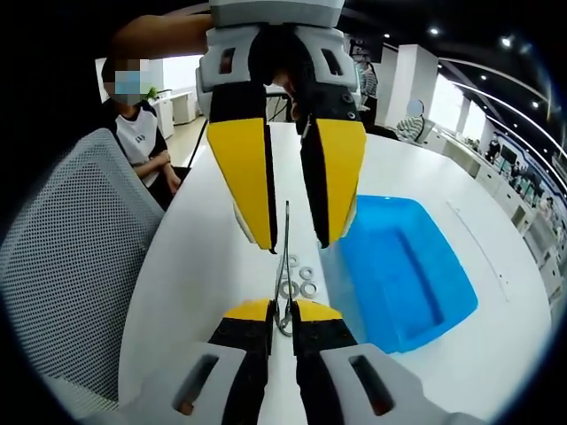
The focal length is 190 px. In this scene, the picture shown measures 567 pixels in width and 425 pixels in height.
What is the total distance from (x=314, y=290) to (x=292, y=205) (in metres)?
0.13

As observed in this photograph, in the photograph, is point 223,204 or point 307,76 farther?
point 223,204

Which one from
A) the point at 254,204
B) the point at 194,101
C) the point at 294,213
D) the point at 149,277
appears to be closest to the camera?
the point at 254,204

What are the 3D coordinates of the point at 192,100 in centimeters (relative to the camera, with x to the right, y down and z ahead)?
(-199.7, -251.4, 312.7)

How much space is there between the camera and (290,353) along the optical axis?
0.12 metres

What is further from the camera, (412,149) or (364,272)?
(412,149)

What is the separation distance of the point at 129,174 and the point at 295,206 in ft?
0.77

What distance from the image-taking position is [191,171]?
31.9 centimetres

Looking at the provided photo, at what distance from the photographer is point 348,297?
0.16 m

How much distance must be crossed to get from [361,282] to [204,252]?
0.16 metres

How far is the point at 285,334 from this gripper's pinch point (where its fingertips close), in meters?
0.04

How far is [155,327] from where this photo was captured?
11.8 centimetres

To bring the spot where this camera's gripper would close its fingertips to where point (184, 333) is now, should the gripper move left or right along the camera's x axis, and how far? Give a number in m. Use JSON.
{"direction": "left", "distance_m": 0.090}

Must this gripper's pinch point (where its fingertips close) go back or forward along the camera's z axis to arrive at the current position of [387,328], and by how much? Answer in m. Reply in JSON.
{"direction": "back", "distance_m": 0.023}

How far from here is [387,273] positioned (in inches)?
7.22

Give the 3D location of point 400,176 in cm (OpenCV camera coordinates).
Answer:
(27.7, -9.6, 38.3)

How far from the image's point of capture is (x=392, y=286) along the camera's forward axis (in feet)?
0.56

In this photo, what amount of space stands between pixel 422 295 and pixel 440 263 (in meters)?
0.04

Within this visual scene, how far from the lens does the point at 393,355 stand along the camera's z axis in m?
0.11

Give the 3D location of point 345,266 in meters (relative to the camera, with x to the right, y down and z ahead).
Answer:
(0.066, 0.055, 0.191)

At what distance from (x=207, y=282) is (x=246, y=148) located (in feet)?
0.49

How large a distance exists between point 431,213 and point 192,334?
41.5 centimetres

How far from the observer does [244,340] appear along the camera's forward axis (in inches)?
2.45

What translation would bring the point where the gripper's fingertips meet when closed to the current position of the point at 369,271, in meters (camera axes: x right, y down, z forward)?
(0.068, -0.015, 0.017)

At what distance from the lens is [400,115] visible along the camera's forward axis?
3.02 metres

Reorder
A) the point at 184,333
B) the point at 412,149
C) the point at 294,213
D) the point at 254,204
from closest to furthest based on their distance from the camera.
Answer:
the point at 254,204
the point at 184,333
the point at 294,213
the point at 412,149

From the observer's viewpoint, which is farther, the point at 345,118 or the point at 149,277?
the point at 149,277
